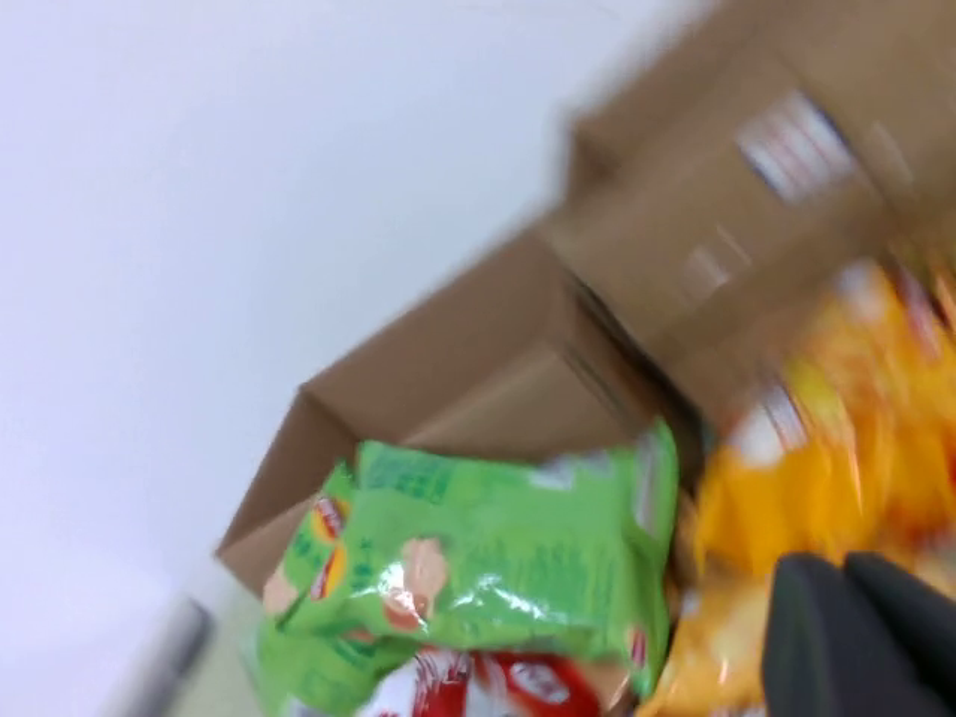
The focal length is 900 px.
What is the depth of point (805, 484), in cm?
41.1
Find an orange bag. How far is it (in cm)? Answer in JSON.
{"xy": [837, 448], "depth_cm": 40.3}
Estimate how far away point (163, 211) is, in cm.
71.8
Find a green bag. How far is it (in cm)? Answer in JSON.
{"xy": [478, 560], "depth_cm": 44.0}
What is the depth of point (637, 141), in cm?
62.5
